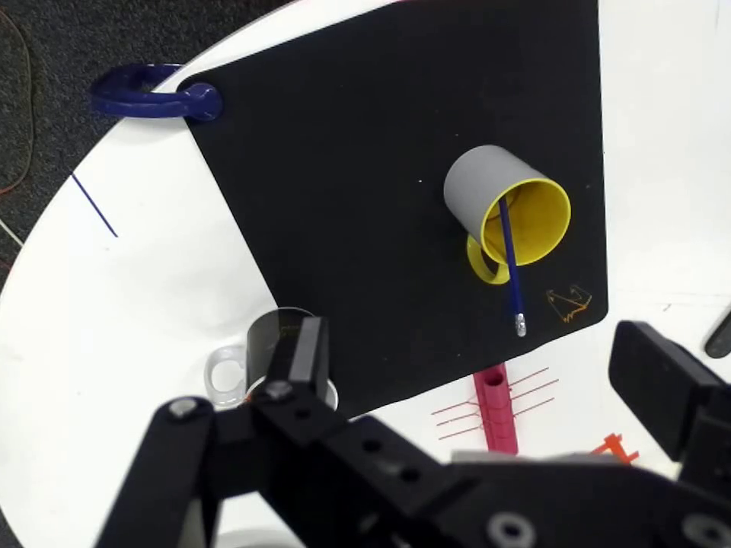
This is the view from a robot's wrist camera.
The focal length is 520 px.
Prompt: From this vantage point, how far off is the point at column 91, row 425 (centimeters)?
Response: around 57.3 centimeters

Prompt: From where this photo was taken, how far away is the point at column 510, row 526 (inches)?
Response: around 2.8 inches

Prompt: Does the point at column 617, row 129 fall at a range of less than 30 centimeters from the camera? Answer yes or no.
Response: no

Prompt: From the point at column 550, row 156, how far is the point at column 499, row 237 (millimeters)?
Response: around 111 millimeters

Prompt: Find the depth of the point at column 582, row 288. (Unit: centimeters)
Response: around 62.3 centimeters

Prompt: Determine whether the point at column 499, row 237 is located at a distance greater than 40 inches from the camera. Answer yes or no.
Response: no

